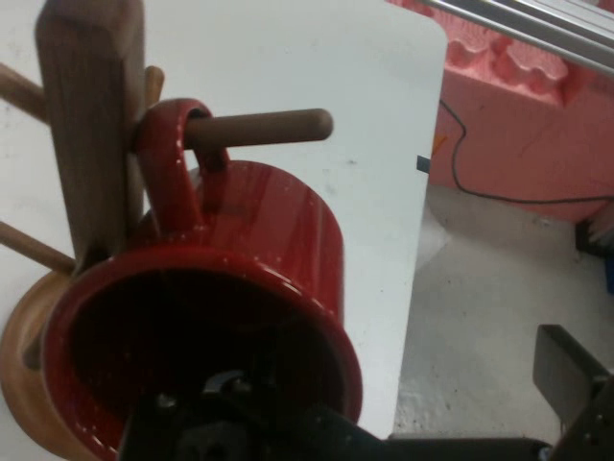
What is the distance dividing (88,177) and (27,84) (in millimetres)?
33

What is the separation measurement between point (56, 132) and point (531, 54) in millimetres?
1002

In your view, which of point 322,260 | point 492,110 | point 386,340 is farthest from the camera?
point 492,110

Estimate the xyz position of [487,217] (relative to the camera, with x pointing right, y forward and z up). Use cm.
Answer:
(39.5, 127.7, 2.7)

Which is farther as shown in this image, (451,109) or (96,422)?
(451,109)

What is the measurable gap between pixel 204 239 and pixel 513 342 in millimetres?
1097

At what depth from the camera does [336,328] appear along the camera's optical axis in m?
0.169

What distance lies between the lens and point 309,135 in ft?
0.552

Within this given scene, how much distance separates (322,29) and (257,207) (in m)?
0.475

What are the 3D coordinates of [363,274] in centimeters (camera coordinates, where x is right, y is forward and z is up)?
(4.8, 49.6, -3.8)

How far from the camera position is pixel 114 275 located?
163mm

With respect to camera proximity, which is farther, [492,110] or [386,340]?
[492,110]

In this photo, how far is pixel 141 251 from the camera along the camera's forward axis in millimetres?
163

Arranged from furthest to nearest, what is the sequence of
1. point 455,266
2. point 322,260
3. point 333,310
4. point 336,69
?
point 455,266, point 336,69, point 322,260, point 333,310

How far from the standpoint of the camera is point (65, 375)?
18.7 centimetres

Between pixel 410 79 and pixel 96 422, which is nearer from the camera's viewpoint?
pixel 96 422

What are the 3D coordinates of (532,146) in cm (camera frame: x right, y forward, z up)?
(43.5, 113.0, 16.2)

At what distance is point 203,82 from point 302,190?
1.190 ft

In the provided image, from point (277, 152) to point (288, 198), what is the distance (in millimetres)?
329

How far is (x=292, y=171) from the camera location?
52.8cm

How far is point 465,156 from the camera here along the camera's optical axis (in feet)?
3.889

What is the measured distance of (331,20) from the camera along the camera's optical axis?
2.063ft

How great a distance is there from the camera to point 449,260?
1.199m
